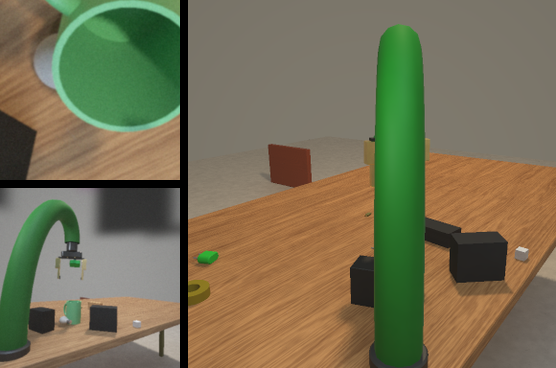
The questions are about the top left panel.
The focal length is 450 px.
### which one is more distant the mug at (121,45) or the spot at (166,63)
The mug at (121,45).

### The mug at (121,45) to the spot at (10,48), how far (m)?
Approximately 0.075 m.

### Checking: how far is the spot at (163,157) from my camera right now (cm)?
Approximately 35.1 cm.

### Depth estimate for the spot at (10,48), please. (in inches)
Approximately 12.0 in.

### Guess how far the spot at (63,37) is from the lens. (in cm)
Approximately 19.2 cm.

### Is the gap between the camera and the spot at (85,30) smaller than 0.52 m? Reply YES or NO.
YES.

